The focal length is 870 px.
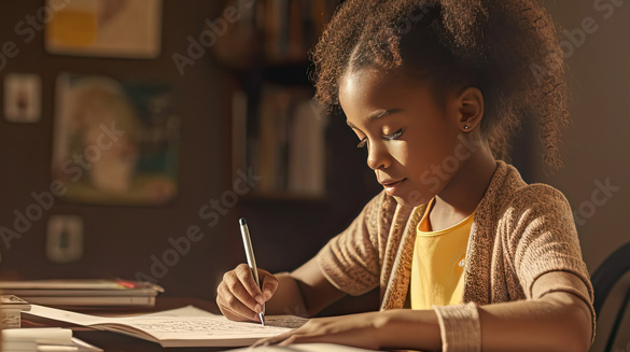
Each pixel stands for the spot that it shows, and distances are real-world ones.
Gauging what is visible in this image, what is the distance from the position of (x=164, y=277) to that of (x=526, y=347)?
7.05ft

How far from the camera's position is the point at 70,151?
2.76m

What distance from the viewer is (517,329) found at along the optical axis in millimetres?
803

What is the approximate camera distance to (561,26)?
2.42 meters

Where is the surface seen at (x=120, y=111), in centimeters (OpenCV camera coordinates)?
(-63, -21, 278)

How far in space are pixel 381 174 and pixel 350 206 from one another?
1193mm

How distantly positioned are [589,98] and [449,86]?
4.24 ft

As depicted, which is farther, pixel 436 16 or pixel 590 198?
pixel 590 198

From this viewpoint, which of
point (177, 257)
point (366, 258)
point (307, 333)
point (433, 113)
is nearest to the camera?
point (307, 333)

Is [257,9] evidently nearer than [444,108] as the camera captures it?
No

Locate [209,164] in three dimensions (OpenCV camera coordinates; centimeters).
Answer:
(-34, -4, 282)

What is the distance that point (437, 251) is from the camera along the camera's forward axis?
4.27ft

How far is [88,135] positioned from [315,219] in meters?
0.81

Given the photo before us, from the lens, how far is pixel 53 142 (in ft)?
9.04

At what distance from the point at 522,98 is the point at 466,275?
299 millimetres

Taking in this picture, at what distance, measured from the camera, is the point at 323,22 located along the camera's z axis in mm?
2453

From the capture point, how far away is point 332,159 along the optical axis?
2.42 metres

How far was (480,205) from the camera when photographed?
1197 millimetres

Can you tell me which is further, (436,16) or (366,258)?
(366,258)

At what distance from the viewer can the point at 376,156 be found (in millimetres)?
1208

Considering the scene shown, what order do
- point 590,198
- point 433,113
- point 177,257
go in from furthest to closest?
point 177,257 → point 590,198 → point 433,113

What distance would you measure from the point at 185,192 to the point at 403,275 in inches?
61.9

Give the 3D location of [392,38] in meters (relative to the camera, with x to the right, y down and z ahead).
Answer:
(0.11, -0.20, 1.24)
